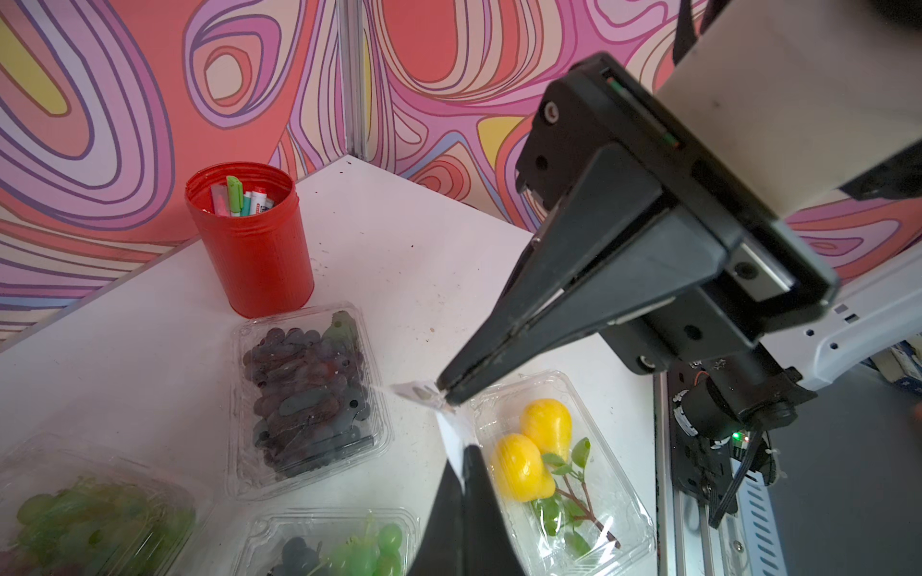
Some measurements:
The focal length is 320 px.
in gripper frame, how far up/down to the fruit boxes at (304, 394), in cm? The gripper should go 14 centimetres down.
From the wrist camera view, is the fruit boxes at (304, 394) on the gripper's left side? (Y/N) Y
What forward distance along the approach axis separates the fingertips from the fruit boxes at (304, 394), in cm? The fruit boxes at (304, 394): 16 centimetres.
